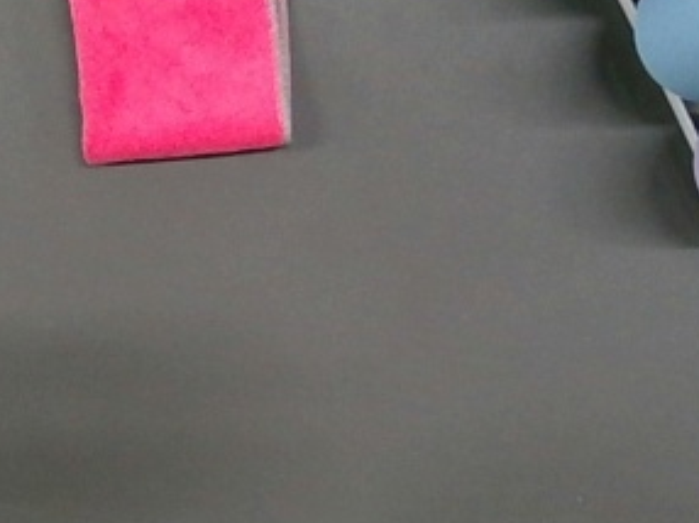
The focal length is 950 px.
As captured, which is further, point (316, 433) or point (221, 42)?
point (316, 433)

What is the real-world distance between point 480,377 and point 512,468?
6.3 centimetres

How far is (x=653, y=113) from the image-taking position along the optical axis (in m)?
0.574

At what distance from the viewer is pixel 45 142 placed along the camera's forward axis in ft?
1.812

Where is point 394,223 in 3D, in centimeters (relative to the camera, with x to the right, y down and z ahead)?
(2.6, -2.3, 57.7)

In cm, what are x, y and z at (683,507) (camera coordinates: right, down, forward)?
(20.7, 15.4, 62.4)

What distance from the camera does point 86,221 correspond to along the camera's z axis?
564 mm

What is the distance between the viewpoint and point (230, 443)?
59.7 cm

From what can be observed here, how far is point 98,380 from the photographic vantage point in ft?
1.914

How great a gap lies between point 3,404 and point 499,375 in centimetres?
31.2

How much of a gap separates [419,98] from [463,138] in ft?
0.115

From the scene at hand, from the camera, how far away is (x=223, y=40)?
0.530 meters

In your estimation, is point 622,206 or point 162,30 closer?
point 162,30

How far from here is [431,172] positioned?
1.876 feet

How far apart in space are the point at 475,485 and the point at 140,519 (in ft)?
0.705

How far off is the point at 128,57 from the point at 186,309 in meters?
0.157

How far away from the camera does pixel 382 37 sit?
1.819 ft

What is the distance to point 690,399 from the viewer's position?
24.04 inches

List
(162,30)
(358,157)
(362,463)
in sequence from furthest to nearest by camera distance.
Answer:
(362,463), (358,157), (162,30)

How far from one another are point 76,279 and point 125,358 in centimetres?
5.8

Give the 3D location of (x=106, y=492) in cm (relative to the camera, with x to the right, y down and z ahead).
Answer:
(-15.7, 14.9, 59.8)

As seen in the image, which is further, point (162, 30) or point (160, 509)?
point (160, 509)

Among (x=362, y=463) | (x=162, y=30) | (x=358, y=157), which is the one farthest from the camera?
(x=362, y=463)
